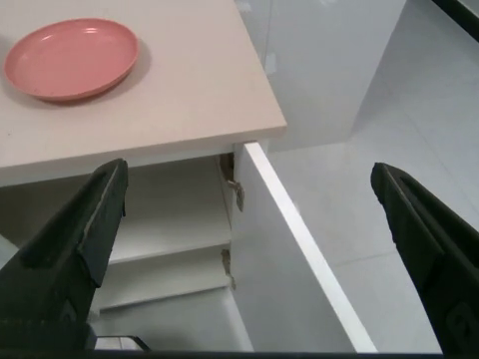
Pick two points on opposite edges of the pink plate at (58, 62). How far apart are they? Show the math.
Actual size ≈ 16.7 cm
Endpoints: (5, 73), (138, 46)
Apparent size = √((138 - 5)² + (73 - 46)²) = 136 px
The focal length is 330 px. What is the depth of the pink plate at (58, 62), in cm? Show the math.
Depth = focal length × actual size / apparent size = 330 × 16.7 / 136 = 40.5 cm
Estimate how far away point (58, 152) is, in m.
0.352
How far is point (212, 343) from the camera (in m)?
0.925
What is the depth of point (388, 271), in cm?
107.7
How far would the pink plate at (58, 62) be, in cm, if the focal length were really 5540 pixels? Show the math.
Depth = focal length × actual size / apparent size = 5540 × 16.7 / 136 = 680.3 cm
